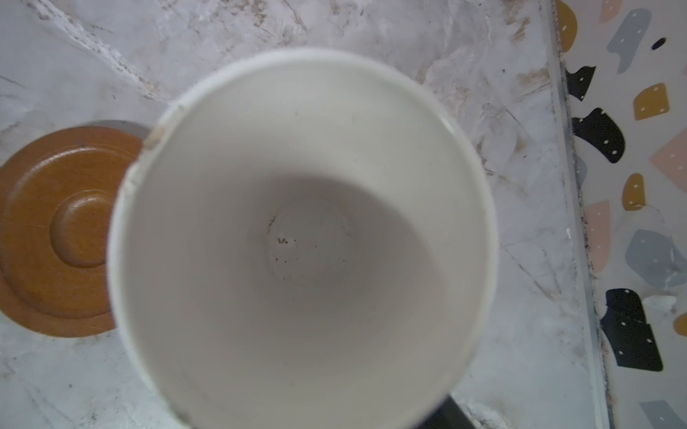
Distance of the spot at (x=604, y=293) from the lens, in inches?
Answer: around 9.1 in
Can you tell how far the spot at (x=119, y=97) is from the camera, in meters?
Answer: around 0.161 m
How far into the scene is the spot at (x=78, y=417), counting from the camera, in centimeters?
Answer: around 13.6 cm
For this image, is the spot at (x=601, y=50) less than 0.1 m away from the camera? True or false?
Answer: false
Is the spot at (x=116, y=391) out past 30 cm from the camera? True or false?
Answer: false
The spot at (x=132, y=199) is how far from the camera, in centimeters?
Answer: around 5.2 cm
